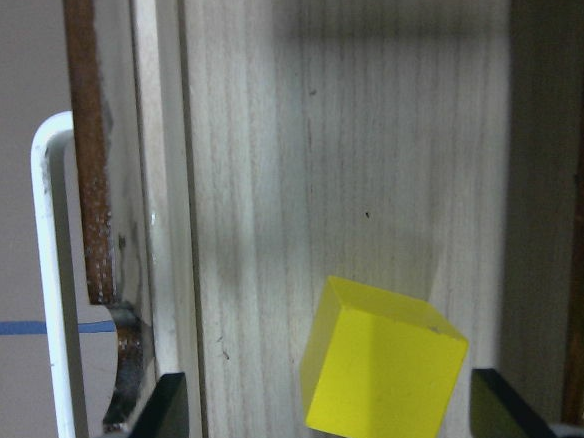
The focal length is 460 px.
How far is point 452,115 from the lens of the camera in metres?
0.21

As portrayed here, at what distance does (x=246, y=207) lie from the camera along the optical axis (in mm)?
208

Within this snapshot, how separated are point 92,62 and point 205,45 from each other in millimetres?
49

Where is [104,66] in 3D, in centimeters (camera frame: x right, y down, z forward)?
(-6.8, -5.6, 16.8)

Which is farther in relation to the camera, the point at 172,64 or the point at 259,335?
the point at 259,335

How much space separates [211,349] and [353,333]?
75 mm

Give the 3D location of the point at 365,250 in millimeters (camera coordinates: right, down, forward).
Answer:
(34, 14, 212)

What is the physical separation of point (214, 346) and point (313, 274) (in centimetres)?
5.7

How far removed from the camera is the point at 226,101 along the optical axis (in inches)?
7.89

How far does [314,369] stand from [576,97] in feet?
0.54

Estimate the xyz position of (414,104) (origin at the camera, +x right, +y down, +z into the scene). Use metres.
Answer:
(0.054, -0.051, 0.205)

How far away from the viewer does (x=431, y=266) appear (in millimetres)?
214

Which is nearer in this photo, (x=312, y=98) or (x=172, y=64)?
(x=172, y=64)

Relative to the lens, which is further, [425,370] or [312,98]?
[312,98]

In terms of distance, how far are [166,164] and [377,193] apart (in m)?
0.09

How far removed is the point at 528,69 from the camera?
203mm

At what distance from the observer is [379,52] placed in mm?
202

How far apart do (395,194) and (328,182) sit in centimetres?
3.1

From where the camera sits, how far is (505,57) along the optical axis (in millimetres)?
203

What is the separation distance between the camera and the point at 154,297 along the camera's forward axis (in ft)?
0.58

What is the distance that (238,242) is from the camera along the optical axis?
0.687 ft
